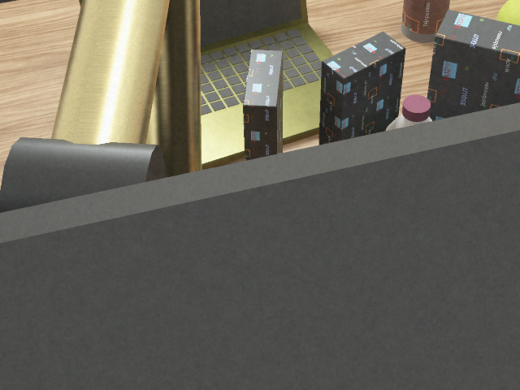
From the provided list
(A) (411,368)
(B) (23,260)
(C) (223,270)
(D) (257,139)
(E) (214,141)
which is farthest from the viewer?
(E) (214,141)

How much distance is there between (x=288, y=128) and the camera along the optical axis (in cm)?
132.1

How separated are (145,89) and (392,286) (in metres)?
0.217

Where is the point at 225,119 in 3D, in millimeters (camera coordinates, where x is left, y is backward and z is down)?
(44, -1336, -96)

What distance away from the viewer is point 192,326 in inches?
23.38

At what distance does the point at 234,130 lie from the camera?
132.1 cm

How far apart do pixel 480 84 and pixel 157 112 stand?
0.379 metres

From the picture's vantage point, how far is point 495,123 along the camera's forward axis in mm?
559

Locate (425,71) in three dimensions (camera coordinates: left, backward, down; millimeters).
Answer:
(-222, -1414, -166)

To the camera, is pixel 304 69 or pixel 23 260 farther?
pixel 304 69

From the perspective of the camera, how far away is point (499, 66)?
3.664 ft

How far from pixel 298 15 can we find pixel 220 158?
0.287m

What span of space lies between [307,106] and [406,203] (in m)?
0.787

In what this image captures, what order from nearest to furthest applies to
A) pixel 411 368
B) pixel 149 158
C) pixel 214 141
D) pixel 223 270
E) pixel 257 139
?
1. pixel 223 270
2. pixel 149 158
3. pixel 411 368
4. pixel 257 139
5. pixel 214 141

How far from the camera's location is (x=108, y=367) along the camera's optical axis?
599 millimetres

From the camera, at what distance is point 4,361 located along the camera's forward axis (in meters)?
0.569

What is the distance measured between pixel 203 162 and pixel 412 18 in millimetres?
376

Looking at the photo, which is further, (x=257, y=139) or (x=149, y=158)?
(x=257, y=139)

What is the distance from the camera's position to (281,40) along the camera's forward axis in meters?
1.444

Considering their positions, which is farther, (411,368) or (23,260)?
(411,368)

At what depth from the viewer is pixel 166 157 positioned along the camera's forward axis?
3.255ft

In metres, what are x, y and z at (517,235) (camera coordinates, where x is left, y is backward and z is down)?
(-0.152, -0.621, 0.024)

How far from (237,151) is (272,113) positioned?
0.193m
